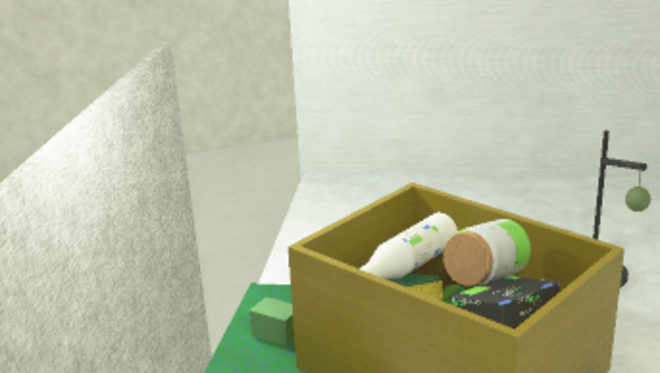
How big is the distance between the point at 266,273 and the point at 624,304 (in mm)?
668

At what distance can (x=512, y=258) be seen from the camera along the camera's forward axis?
4.294 ft

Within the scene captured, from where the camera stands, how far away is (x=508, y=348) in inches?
43.46

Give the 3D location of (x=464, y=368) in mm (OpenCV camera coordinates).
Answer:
(179, 242, 1169)

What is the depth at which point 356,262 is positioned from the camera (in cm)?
145.6

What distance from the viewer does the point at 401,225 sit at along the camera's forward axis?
1.525 meters

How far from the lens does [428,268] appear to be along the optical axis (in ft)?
5.124

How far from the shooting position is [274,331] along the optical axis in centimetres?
149.1

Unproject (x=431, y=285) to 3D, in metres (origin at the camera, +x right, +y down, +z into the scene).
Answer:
(0.159, 0.154, 1.378)

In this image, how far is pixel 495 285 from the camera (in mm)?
1295

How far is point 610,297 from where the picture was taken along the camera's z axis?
129.5 cm

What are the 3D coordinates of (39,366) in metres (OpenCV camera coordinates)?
(-0.455, 0.287, 1.469)

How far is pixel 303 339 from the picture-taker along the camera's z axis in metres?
1.392
